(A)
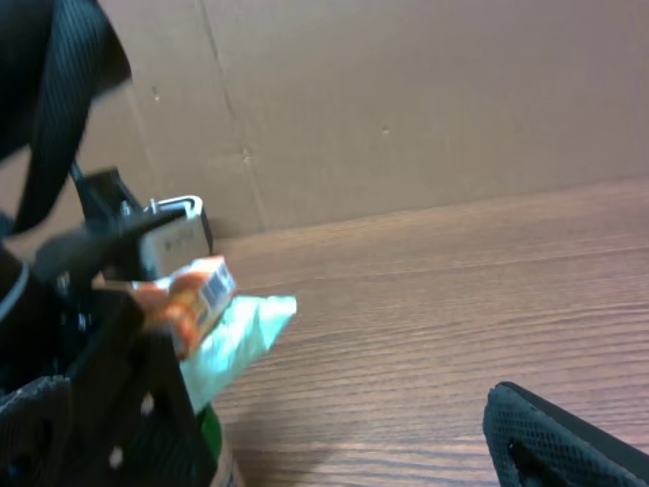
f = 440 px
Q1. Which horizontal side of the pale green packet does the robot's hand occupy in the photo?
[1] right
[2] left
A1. [1]

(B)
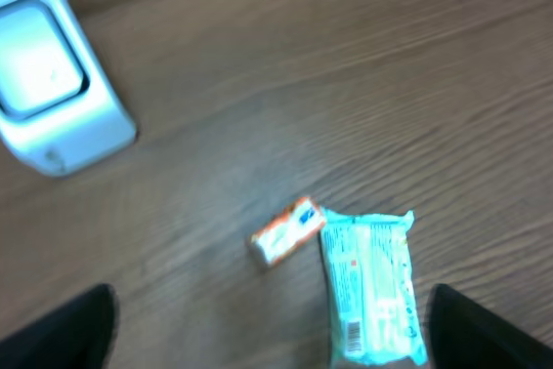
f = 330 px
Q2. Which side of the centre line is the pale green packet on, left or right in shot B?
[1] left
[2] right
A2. [2]

